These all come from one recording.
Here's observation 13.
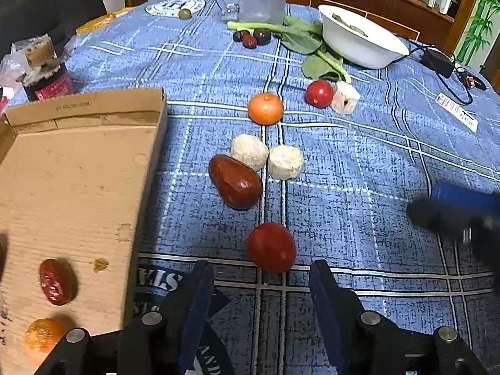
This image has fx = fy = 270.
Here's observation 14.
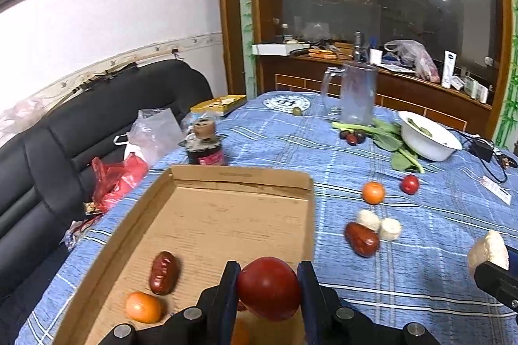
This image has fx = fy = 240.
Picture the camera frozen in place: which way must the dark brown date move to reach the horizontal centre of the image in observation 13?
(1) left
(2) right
(2)
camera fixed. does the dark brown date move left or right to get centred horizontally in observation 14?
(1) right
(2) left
(2)
